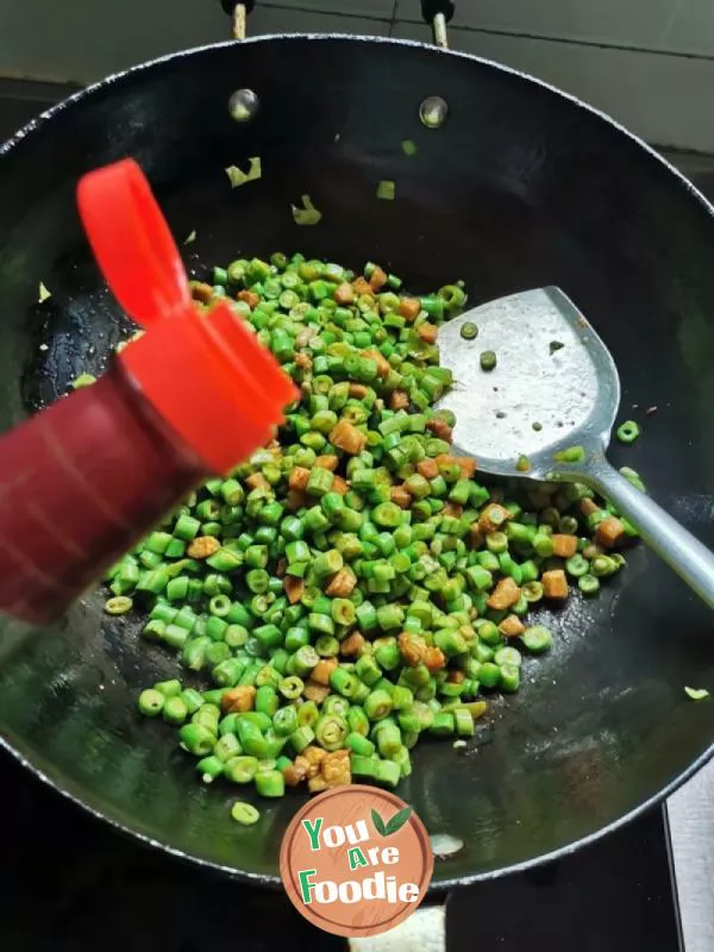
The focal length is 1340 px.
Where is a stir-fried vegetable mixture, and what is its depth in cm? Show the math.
Location: (349, 549)
Edges: (311, 787), (401, 282)
Size in the image = sqrt((401 - 311)**2 + (787 - 282)**2) = 513 px
Actual size ~ 19.9 cm
Distance = focal length * actual size / size in the image = 1340 * 19.9 / 513 = 52.0 cm
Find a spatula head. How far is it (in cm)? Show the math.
Location: (528, 383)
Edges: (517, 295), (543, 476)
Size in the image = sqrt((543 - 517)**2 + (476 - 295)**2) = 183 px
Actual size ~ 7.7 cm
Distance = focal length * actual size / size in the image = 1340 * 7.7 / 183 = 56.4 cm
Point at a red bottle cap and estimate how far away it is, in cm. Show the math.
Location: (189, 342)
Edges: (92, 173), (251, 451)
Size in the image = sqrt((251 - 92)**2 + (451 - 173)**2) = 320 px
Actual size ~ 7.5 cm
Distance = focal length * actual size / size in the image = 1340 * 7.5 / 320 = 31.4 cm
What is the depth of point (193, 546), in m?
0.519
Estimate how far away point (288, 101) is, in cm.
54.0
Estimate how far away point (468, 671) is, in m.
0.514
